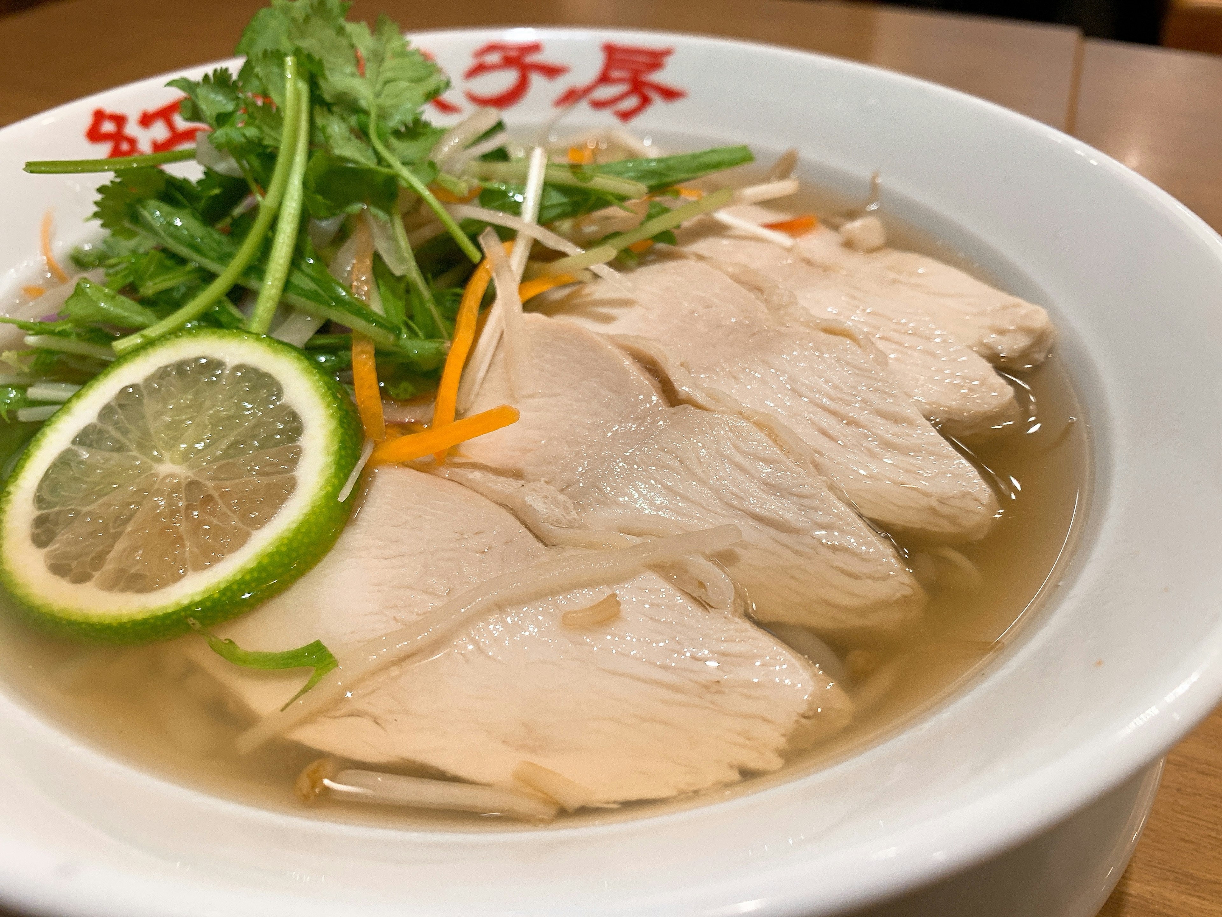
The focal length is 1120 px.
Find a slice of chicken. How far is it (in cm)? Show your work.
Location: (528, 663)
Opposite edges: (220, 629), (841, 726)
Size in the image = sqrt((841 - 220)**2 + (726 - 629)**2) = 629 px
Physical size ~ 8.5 cm
Depth = focal length * physical size / size in the image = 1120 * 8.5 / 629 = 15.1 cm
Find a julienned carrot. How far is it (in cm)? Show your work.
Location: (460, 345)
Opposite edges: (438, 462), (506, 242)
Size in the image = sqrt((506 - 438)**2 + (462 - 242)**2) = 230 px
Physical size ~ 3.8 cm
Depth = focal length * physical size / size in the image = 1120 * 3.8 / 230 = 18.5 cm
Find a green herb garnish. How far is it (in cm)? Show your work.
Location: (273, 659)
Opposite edges: (187, 622), (337, 666)
Size in the image = sqrt((337 - 187)**2 + (666 - 622)**2) = 156 px
Physical size ~ 2.1 cm
Depth = focal length * physical size / size in the image = 1120 * 2.1 / 156 = 15.1 cm
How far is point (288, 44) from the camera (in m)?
0.188
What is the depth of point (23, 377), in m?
0.190
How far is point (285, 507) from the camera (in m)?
0.156
